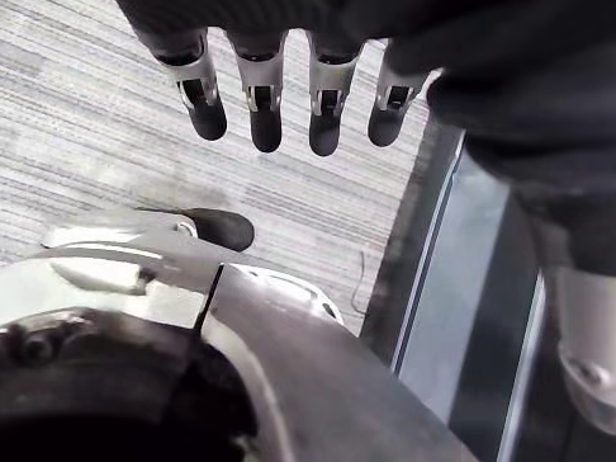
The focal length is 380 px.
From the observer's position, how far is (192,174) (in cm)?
57.6

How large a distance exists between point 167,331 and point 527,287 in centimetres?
58.1

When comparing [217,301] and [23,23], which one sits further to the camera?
[23,23]

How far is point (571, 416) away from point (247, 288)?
65.7 centimetres

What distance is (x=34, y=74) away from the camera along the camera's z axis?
52.2 centimetres

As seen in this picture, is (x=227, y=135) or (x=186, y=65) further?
(x=227, y=135)

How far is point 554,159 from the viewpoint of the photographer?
65 millimetres

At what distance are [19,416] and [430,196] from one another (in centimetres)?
55.9

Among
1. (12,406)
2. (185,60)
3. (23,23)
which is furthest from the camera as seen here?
(23,23)

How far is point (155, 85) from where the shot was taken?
0.561 metres

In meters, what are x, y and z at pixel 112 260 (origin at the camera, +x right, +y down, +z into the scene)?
(-0.068, 0.010, 0.134)

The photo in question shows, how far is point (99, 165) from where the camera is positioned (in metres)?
0.544

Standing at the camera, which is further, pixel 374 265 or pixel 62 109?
pixel 374 265

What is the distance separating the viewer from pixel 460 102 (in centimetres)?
7.1

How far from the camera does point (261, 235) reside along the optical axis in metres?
0.606

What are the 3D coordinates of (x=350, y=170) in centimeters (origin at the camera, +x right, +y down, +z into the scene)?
(7.1, -10.0, 64.3)

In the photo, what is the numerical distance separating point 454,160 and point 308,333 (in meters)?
0.483

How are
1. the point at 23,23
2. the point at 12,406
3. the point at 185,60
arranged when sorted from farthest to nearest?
the point at 23,23 > the point at 185,60 > the point at 12,406

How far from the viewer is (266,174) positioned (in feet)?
1.992

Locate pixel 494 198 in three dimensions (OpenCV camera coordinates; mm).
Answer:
(268, -46, 554)

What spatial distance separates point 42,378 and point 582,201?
11.8 cm

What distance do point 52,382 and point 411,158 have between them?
651 millimetres

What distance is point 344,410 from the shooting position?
0.311 ft
